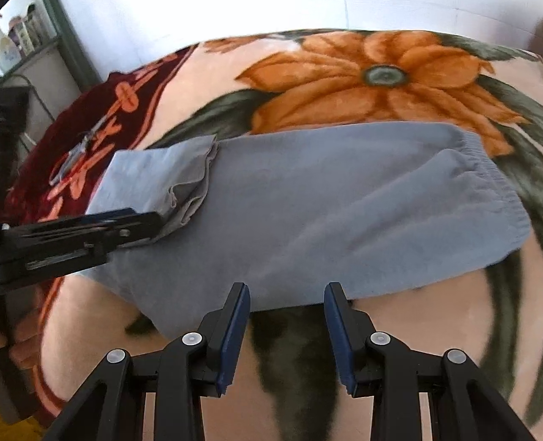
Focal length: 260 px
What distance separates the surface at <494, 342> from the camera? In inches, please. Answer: about 4.5 in
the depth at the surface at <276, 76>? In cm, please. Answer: about 41.0 cm
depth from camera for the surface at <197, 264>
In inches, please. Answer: about 8.0 in
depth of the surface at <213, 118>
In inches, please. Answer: about 14.7 in
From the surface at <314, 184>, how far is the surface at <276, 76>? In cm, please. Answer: about 29.1 cm
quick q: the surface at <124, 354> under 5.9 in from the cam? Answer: yes
